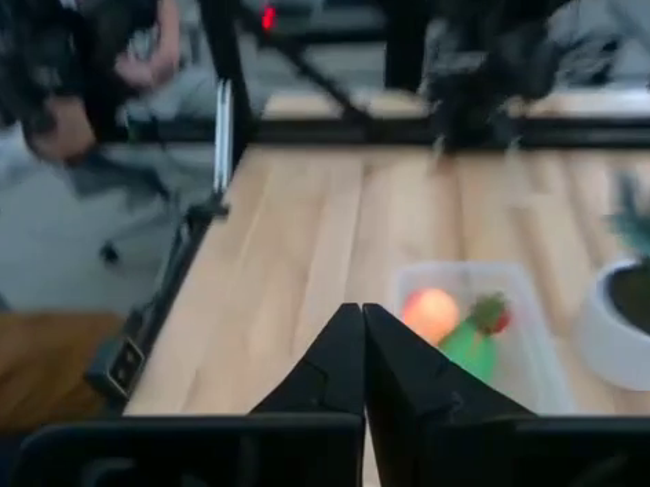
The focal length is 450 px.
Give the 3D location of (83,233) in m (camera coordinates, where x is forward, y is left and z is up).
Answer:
(1.810, 0.981, 0.042)

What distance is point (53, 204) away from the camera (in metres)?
1.961

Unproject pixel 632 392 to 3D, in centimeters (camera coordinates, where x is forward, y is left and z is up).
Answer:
(39.8, -27.8, -13.5)

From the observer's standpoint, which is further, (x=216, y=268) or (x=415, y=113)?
(x=415, y=113)

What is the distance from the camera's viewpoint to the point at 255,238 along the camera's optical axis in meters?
0.577

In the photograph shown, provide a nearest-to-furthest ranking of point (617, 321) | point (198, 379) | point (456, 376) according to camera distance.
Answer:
point (456, 376)
point (617, 321)
point (198, 379)

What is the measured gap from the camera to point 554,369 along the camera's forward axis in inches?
16.46

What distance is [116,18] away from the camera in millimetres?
758

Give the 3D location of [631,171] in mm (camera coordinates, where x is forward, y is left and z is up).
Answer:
(615, -426, 100)

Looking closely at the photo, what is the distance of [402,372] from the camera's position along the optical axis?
0.072 m

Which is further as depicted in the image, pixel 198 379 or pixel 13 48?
pixel 13 48

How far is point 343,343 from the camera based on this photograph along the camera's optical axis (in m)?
0.081

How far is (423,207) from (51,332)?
530mm

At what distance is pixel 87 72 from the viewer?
67.4 cm

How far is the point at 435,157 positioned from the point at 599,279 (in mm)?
326

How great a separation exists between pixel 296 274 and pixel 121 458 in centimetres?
49.4

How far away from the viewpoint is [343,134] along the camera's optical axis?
71.0cm

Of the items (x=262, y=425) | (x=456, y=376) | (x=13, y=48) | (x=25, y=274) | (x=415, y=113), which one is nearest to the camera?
(x=262, y=425)

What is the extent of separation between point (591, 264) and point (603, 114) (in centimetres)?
32.4

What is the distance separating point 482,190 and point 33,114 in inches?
23.62

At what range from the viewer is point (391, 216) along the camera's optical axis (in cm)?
58.7

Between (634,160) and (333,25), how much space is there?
624mm

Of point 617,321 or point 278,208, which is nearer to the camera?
point 617,321
